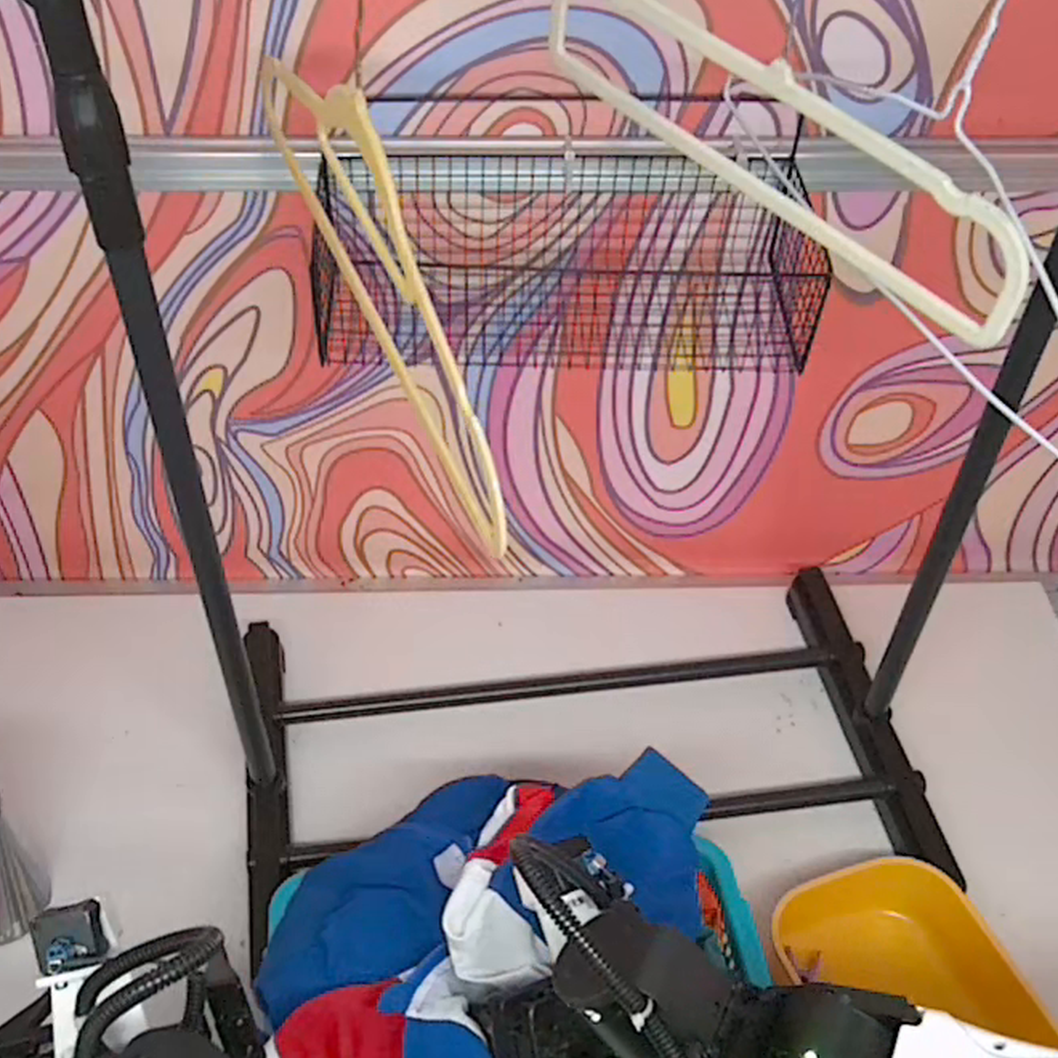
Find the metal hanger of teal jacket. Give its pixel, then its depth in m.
(824, 238), 0.646 m
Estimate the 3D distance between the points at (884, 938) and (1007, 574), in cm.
49.7
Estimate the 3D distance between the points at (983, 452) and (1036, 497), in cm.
39.0
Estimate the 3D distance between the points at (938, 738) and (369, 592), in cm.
59.0
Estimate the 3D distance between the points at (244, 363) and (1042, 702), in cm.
81.8
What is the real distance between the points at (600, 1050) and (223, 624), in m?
0.445
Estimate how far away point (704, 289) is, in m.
1.025
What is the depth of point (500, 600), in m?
1.246
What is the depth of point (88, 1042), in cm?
63.7
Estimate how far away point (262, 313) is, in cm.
103.3
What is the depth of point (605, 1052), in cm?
59.3
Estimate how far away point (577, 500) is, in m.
1.196
